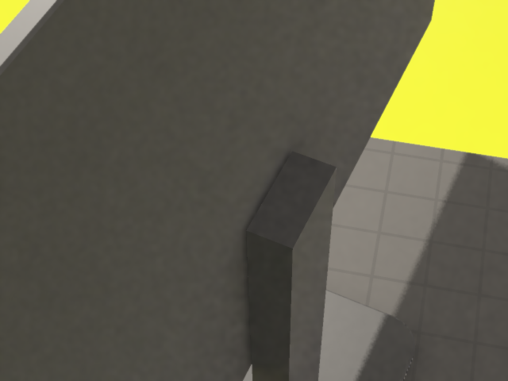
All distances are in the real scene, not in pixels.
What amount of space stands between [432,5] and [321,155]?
0.239 m

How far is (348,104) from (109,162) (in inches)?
12.39

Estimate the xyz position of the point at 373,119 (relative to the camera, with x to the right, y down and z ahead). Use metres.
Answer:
(0.086, -0.051, 0.694)

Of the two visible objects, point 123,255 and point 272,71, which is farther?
point 272,71

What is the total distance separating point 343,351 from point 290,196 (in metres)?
0.278

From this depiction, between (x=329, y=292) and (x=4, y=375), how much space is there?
1.627 ft

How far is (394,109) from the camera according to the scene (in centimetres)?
174.8

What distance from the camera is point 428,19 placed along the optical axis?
0.761 m

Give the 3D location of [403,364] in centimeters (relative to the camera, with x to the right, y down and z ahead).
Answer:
(11.2, 13.1, 72.7)

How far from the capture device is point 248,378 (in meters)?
0.723

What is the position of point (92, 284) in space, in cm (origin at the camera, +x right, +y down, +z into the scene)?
(-5.4, 3.2, 32.6)

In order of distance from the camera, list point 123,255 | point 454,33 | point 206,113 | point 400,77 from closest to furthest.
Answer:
point 123,255 → point 206,113 → point 400,77 → point 454,33

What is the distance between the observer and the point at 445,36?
1.855 meters

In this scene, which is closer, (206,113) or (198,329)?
(206,113)

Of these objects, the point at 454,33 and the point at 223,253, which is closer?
the point at 223,253

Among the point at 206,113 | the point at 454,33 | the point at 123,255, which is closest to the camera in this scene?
the point at 123,255

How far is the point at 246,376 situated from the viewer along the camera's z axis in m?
0.724

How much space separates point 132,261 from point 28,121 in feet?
0.372

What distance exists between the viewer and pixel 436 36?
6.082ft

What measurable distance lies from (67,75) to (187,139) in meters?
0.105

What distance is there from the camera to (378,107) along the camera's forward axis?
0.695 meters

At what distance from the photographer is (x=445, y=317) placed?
76.1cm

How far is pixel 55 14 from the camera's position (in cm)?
24.4
